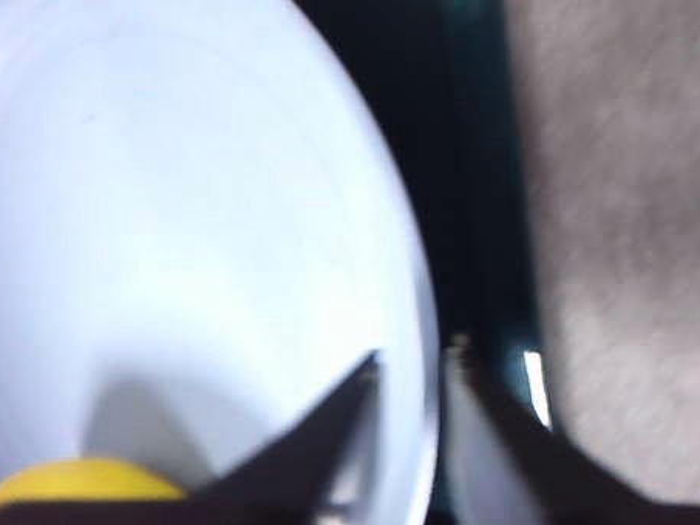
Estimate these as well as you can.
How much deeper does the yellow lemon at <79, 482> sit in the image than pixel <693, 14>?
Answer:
By about 9 centimetres.
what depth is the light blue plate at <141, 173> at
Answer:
Maybe 19 centimetres.
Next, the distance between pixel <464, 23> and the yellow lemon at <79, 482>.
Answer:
That's roughly 17 centimetres.
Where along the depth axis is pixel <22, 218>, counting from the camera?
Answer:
Pixel <22, 218> sits about 22 centimetres away.
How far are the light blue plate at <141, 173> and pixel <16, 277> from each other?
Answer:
Straight line: 7 centimetres.
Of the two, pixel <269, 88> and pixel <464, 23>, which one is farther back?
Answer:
The more distant is pixel <269, 88>.
